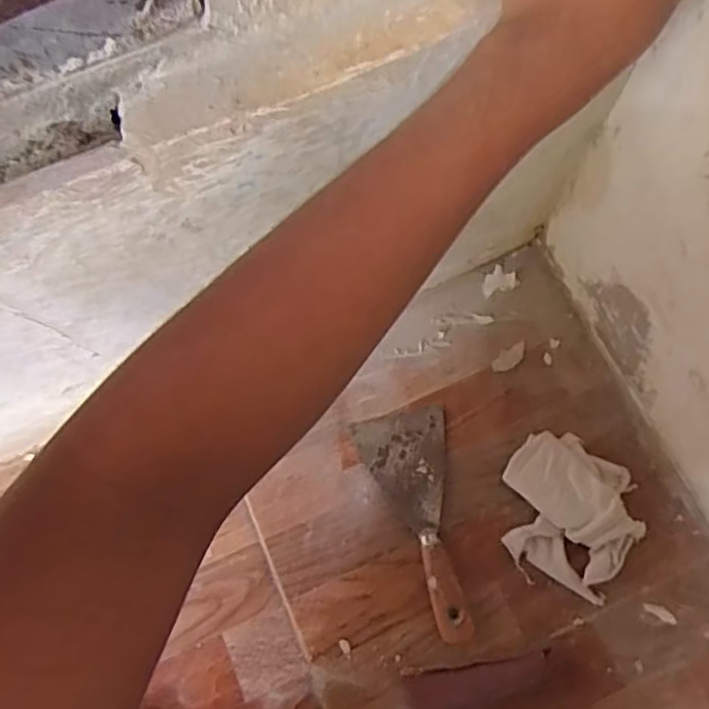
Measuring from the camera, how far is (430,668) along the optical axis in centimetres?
53.6

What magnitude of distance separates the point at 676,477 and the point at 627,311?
0.521ft

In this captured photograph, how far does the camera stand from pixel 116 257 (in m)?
0.37

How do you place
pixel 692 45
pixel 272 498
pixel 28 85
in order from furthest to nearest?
pixel 272 498, pixel 692 45, pixel 28 85

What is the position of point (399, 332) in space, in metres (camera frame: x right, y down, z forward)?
(0.044, -0.021, 0.632)

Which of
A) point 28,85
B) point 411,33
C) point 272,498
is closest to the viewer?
point 28,85

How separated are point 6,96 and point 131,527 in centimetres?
20.1

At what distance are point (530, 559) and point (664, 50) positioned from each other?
1.303 feet

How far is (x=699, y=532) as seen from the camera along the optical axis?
1.839 ft

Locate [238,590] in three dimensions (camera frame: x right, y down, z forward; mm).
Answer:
(-101, 205, 569)

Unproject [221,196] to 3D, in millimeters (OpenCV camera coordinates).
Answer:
(-72, -86, 356)

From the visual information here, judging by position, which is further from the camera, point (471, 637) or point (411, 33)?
point (471, 637)

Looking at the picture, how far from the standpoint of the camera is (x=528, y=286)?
2.097 feet

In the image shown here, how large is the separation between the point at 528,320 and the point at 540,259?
0.07 meters

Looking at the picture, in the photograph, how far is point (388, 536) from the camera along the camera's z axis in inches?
22.64

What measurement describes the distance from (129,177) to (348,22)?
13.1cm

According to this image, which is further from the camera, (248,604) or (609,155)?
(248,604)

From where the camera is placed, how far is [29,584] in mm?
205

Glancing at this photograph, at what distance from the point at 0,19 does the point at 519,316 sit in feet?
1.59

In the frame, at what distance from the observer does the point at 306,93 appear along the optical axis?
314 millimetres

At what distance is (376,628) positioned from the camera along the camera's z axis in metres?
0.55

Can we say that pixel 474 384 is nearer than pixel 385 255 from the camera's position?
No

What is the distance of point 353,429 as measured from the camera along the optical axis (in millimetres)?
607
